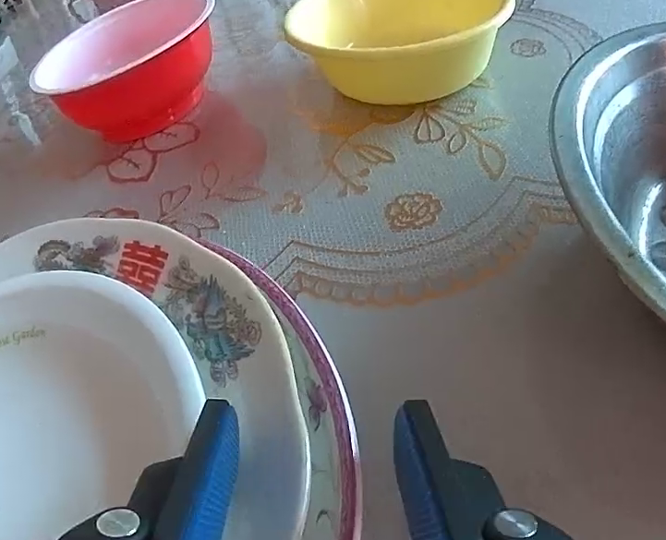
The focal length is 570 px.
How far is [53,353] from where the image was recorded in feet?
0.574

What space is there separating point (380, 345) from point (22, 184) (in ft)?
0.828

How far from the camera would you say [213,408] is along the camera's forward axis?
114mm

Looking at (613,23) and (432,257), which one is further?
(613,23)

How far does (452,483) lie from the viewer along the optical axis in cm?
8.8

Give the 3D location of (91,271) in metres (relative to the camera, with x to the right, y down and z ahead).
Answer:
(-0.082, 0.001, 0.181)

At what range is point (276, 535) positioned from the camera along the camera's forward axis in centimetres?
11.1

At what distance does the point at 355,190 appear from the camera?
0.237 m

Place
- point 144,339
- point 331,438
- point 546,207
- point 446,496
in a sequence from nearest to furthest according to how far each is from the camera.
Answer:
point 446,496 → point 331,438 → point 144,339 → point 546,207

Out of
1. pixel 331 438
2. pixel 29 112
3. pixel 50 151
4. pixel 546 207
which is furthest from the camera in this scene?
pixel 29 112

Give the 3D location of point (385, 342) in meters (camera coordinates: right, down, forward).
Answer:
(0.017, 0.024, 0.185)

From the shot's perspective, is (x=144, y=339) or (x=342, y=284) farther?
(x=342, y=284)

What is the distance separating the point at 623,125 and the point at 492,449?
0.394ft

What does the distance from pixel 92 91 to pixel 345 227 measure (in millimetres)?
148

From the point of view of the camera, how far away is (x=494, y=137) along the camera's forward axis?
24.2cm

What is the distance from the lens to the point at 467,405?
0.164m

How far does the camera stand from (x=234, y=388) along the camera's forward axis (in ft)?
0.457

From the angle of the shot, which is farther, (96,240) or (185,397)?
(96,240)

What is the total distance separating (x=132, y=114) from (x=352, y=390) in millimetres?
196

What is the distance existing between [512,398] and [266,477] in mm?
80

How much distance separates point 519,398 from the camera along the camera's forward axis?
16.1 cm

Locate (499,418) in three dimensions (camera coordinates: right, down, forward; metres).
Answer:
(0.049, 0.044, 0.158)

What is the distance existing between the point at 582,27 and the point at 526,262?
19.4cm
